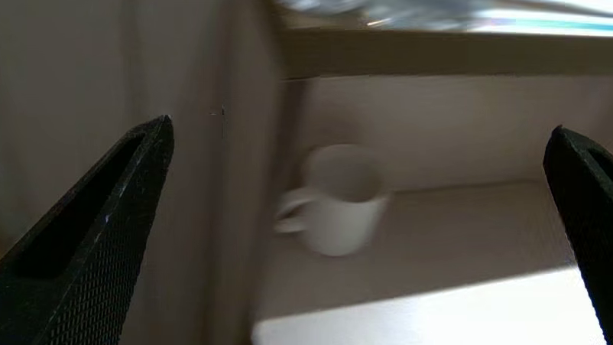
Query: What distance separates the point at (530,170) from the camera in cm? Leave out the unit.
Result: 69.9
Query: How far is the point at (439,307) to the point at (28,306) in cm? Leave out the unit.
Result: 51.0
Query: Can you tell how far the point at (439,307) is from the camera in cm? Leave out the unit.
Result: 53.2
